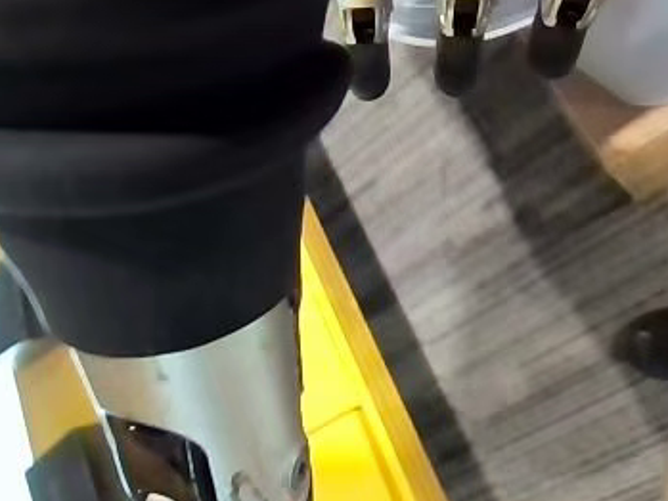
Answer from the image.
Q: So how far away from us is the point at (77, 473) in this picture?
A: 61.8 cm
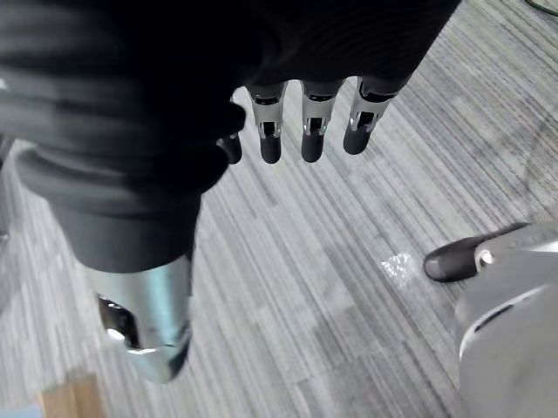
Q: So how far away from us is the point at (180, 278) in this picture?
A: 6.4 cm
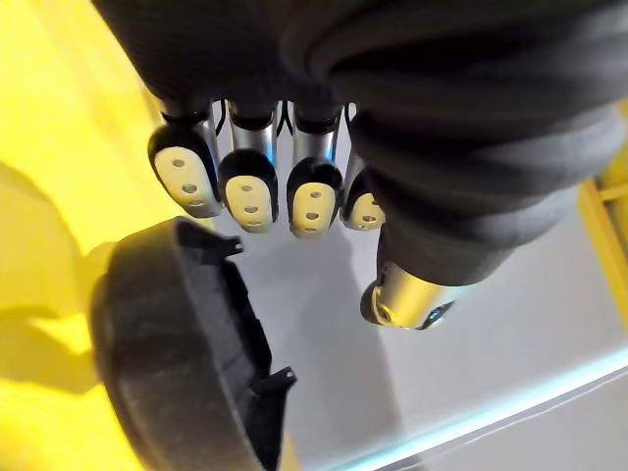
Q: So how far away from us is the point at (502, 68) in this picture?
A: 4.3 cm
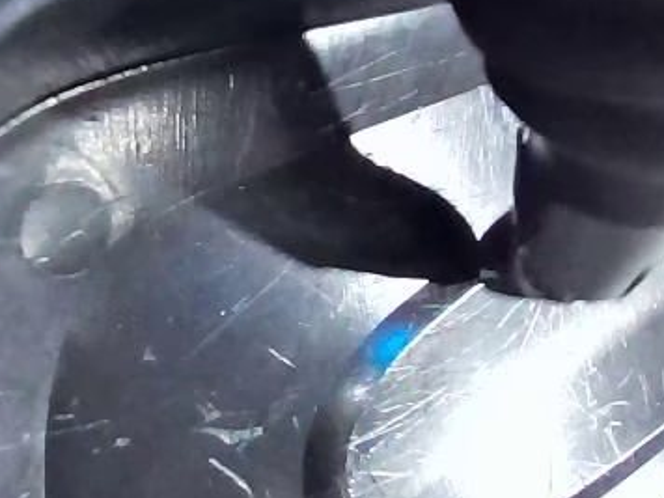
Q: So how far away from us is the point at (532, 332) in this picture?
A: 12.4 cm
